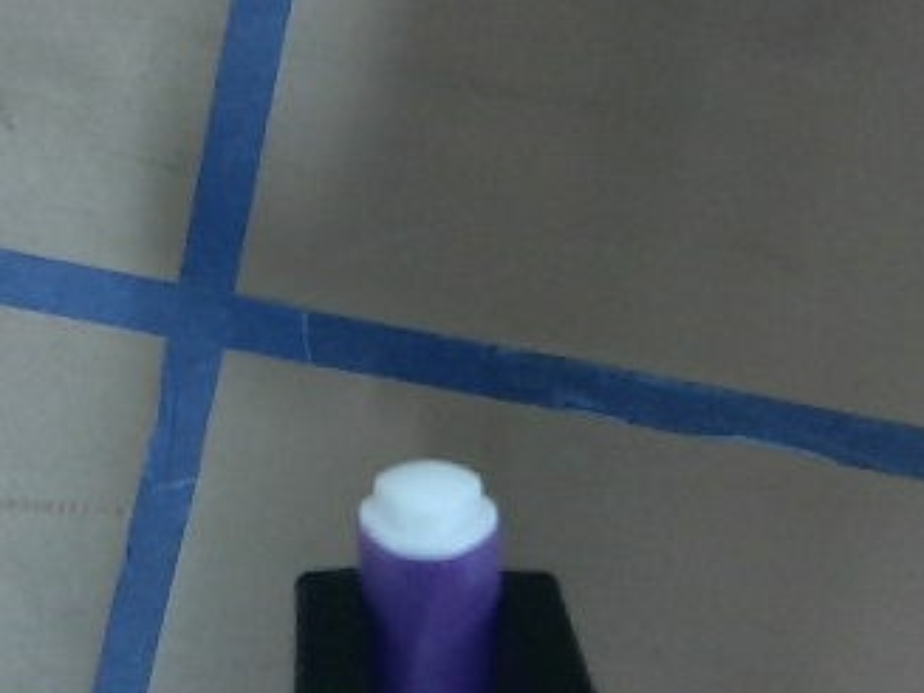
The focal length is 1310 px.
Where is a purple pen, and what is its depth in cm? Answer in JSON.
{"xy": [425, 516], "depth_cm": 14.2}
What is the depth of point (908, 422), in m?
0.242
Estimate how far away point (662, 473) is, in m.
0.241
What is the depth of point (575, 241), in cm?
23.1
